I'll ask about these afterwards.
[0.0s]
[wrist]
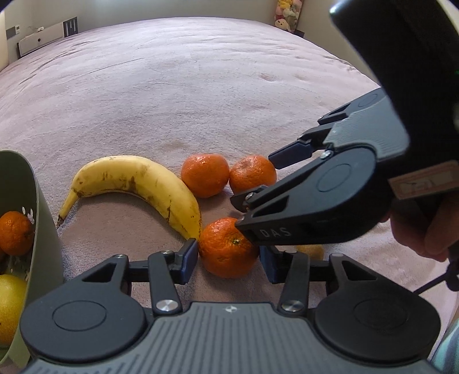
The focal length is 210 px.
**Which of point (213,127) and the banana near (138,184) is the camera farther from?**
point (213,127)

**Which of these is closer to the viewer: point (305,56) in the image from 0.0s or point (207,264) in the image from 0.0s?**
point (207,264) in the image from 0.0s

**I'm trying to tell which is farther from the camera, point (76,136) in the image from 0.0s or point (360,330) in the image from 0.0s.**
point (76,136) in the image from 0.0s

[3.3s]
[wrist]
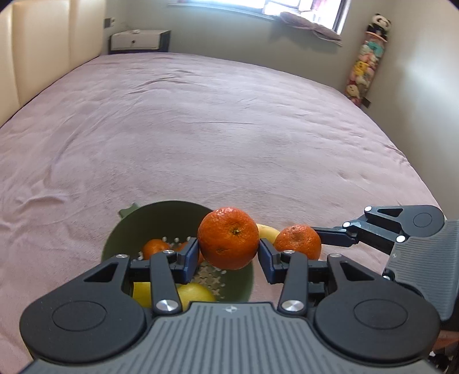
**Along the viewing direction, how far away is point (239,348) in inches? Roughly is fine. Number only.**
2

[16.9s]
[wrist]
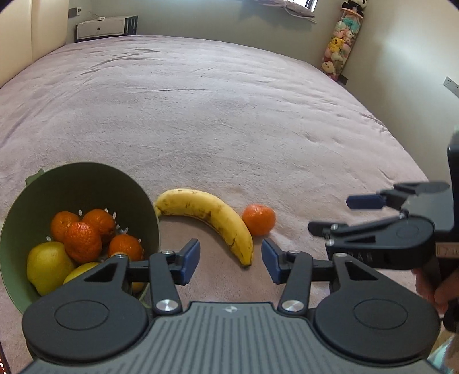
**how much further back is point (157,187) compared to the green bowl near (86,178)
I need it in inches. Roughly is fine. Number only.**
4

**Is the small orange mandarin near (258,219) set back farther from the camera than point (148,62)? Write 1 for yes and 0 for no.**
0

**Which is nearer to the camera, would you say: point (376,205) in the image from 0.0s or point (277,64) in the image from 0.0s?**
point (376,205) in the image from 0.0s

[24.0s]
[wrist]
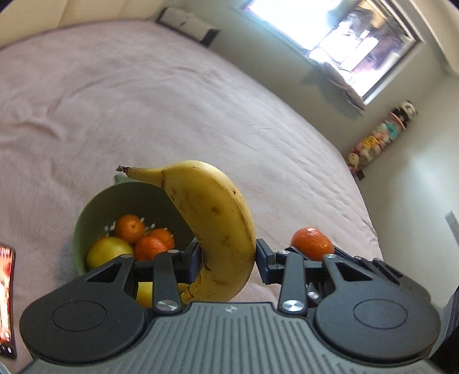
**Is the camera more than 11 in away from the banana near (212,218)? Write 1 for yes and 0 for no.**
0

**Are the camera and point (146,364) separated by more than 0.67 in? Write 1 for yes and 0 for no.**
1

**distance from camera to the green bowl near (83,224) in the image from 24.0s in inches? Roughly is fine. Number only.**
8

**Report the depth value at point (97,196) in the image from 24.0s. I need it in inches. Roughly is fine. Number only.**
9

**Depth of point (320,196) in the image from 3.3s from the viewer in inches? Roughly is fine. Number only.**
20

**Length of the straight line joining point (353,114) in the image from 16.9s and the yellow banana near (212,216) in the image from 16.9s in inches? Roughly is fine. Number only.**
34

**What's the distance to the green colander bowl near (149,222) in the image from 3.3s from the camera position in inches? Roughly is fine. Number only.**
12

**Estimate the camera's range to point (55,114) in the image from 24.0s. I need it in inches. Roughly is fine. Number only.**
13

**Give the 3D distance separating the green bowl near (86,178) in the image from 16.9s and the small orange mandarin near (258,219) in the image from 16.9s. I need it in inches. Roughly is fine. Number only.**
9

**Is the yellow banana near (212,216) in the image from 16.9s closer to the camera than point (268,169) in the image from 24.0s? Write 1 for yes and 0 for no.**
1

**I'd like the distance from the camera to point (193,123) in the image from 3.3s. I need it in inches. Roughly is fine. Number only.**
24

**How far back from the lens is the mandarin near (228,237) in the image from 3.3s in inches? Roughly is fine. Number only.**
5

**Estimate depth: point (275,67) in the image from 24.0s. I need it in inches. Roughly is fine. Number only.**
75

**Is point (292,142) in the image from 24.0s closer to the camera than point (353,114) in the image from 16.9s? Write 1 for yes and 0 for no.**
0

